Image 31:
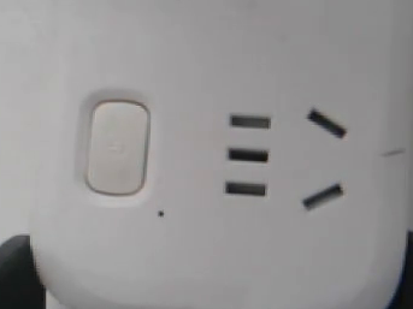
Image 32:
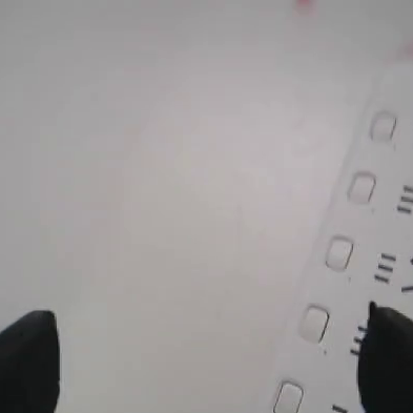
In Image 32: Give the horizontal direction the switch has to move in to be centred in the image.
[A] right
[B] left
B

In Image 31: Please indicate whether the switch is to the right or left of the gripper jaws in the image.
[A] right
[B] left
B

